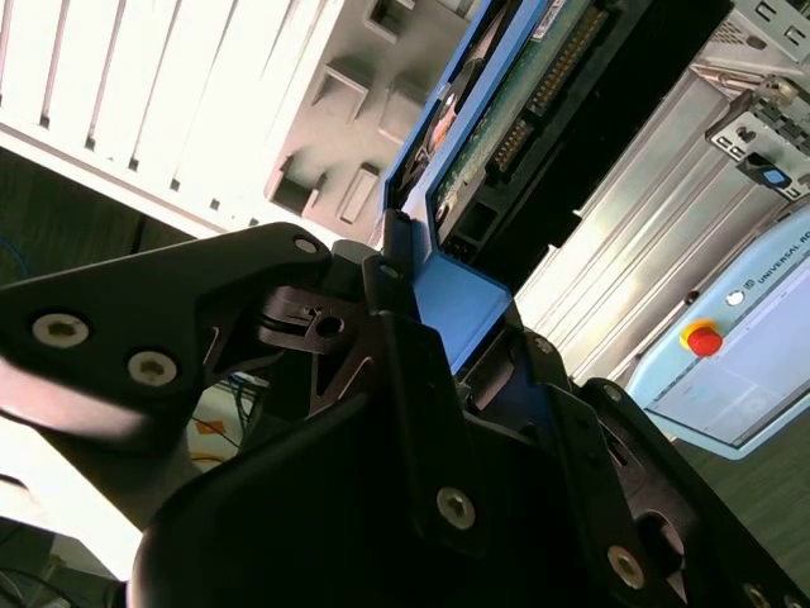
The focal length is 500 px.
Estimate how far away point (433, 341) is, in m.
0.10
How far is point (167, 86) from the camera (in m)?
0.43
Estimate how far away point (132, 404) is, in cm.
6.3
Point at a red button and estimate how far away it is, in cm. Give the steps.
Pixel: (703, 340)
Opposite edges: (691, 322), (710, 356)
Size in the image = sqrt((710 - 691)**2 + (356 - 322)**2) = 39 px
Actual size ~ 3.8 cm
Depth = focal length * actual size / size in the image = 500 * 3.8 / 39 = 48.7 cm
